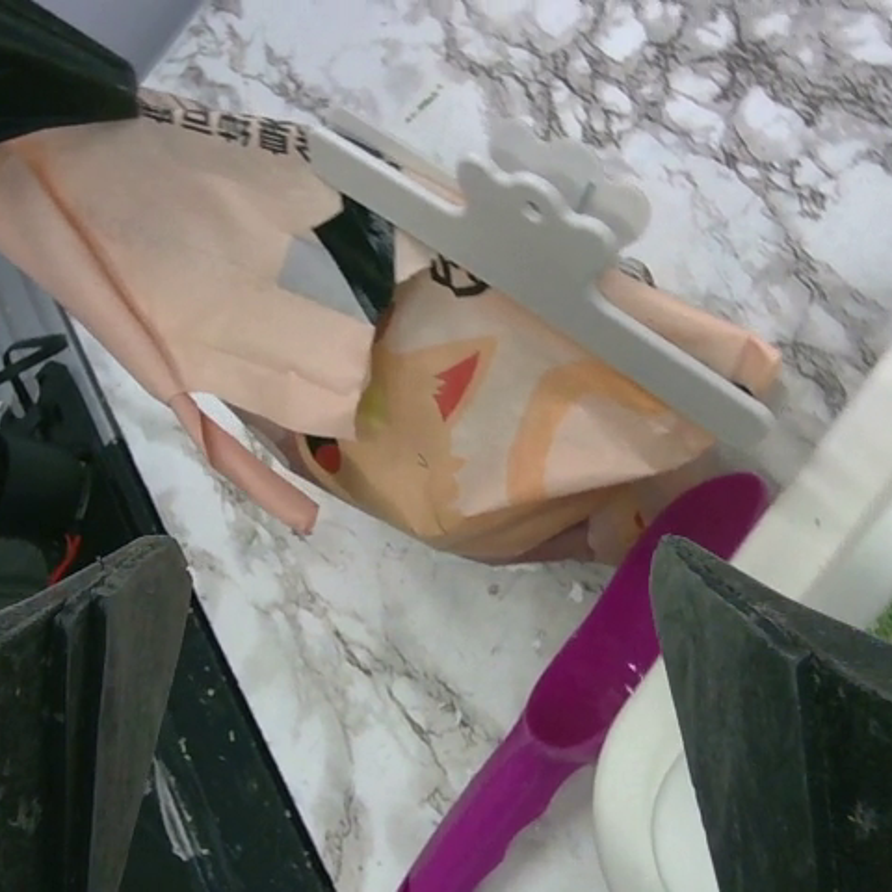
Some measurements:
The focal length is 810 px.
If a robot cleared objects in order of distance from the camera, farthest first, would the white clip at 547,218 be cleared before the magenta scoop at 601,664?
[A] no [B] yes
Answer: A
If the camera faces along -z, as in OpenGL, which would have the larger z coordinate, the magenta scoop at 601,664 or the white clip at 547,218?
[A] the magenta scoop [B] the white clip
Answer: B
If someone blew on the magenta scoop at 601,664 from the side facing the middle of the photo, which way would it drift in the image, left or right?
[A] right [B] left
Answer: A
